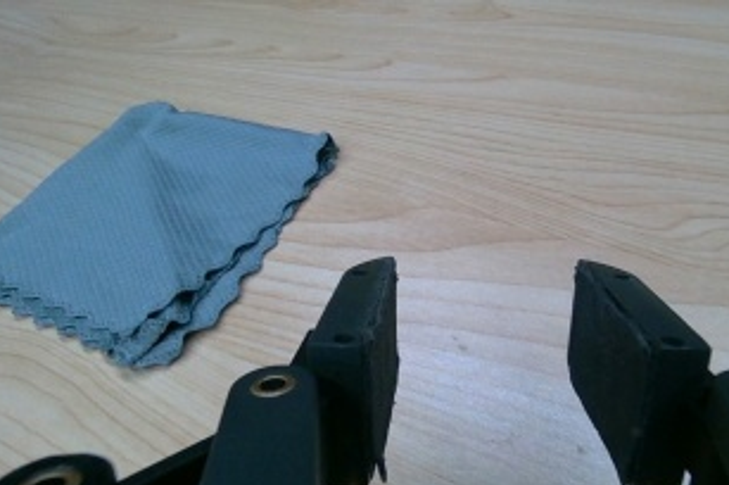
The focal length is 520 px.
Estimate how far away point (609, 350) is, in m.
0.084
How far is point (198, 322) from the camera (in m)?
0.181
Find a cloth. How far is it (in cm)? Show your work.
Pixel: (143, 224)
Endpoints: (42, 325), (280, 129)
Apparent span = √((280 − 42)² + (325 − 129)²) = 308 px
True span ≈ 12.4 cm
Depth = focal length × true span ÷ apparent span = 520 × 12.4 ÷ 308 = 20.9 cm
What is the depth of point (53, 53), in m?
0.351
